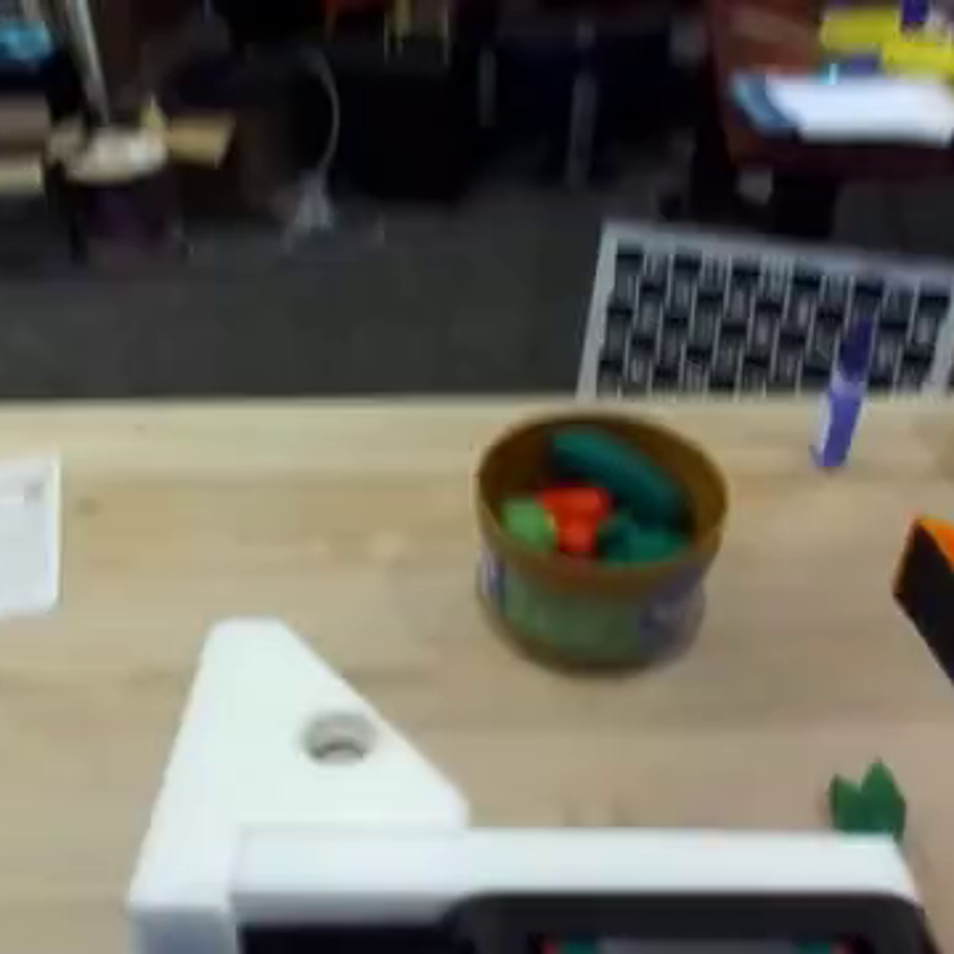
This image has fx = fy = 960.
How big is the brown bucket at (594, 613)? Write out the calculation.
Physical size ≈ 15.1 cm
Edges: (601, 414), (601, 666)
Size in pixels = 666 − 414 = 252 px
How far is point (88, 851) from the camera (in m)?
0.476
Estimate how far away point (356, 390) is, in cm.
250.1
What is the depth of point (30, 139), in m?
3.087
